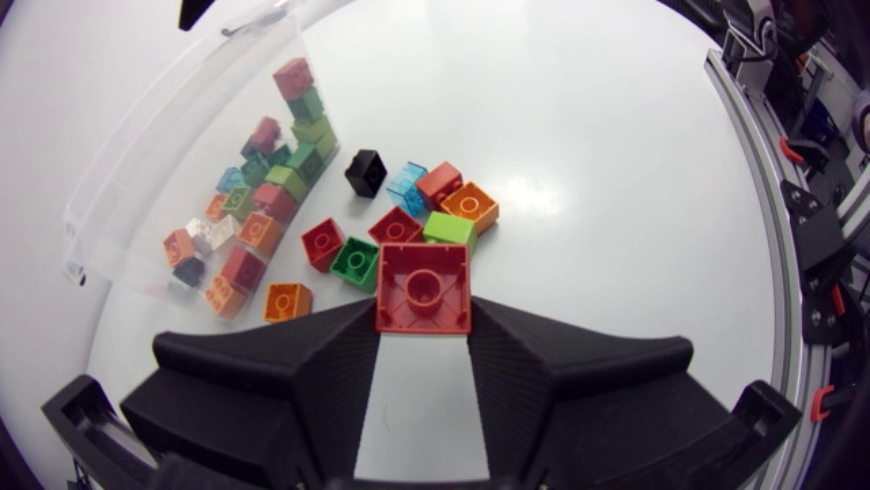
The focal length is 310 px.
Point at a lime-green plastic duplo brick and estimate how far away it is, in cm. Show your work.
Location: (449, 229)
Edge pixels: (426, 224), (476, 238)
Size in the image = √((476 − 426)² + (238 − 224)²) = 52 px
Physical size ≈ 3.5 cm
Distance = focal length × physical size ÷ size in the image = 310 × 3.5 ÷ 52 = 20.9 cm
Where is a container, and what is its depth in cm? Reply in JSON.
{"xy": [234, 104], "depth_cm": 18.5}
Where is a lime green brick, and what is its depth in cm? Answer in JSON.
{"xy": [239, 199], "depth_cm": 21.9}
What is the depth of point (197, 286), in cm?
19.0
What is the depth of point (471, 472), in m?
0.14
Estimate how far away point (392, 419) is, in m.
0.17
